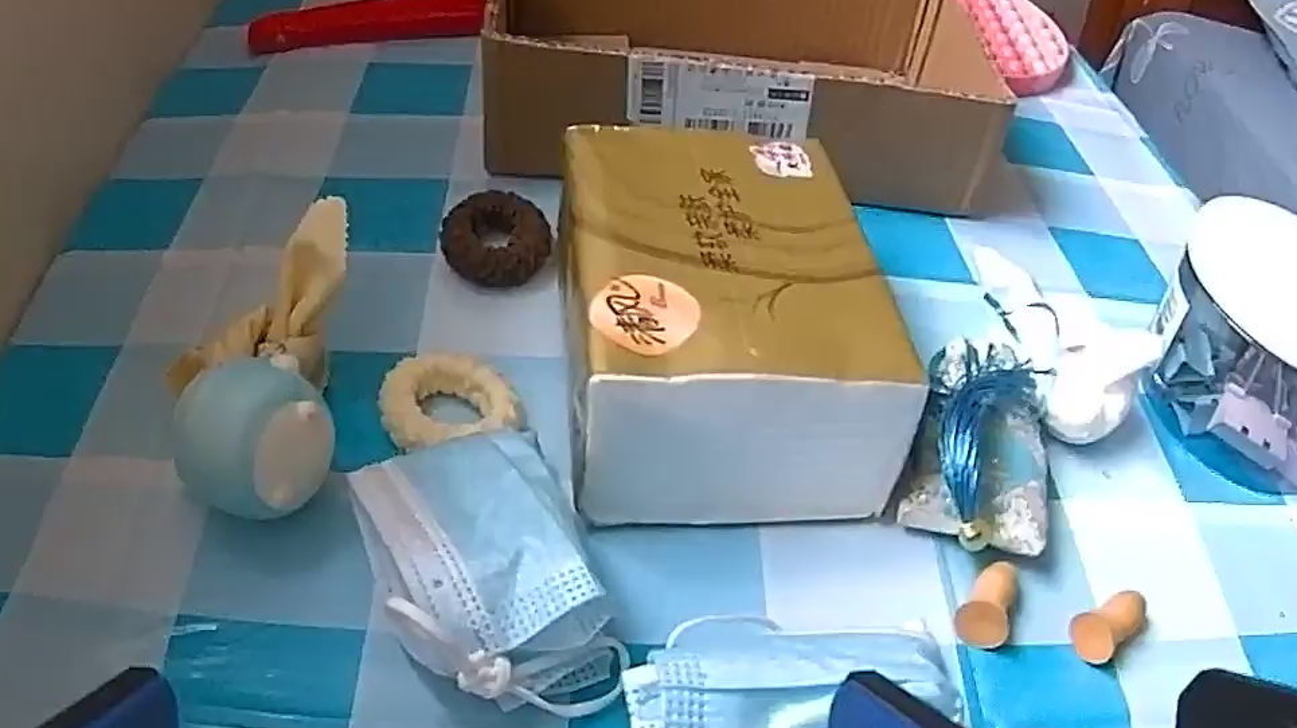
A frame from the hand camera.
Operator: Would the cream hair scrunchie at 437,372 be on the right or left hand side of a person looking over the camera's shoulder?
Robot: Left.
Operator: Suppose you stand behind the camera facing the same way. Which shoulder, right or left, is the cream hair scrunchie at 437,372 farther from?
Robot: Right.
Operator: Relative to the round blue toy at 250,427, is the camera's pointing error a leftward one?
Robot: No.
Operator: To push the round blue toy at 250,427 aside, should the gripper travel along the right or left part of the frame?
Robot: Left.
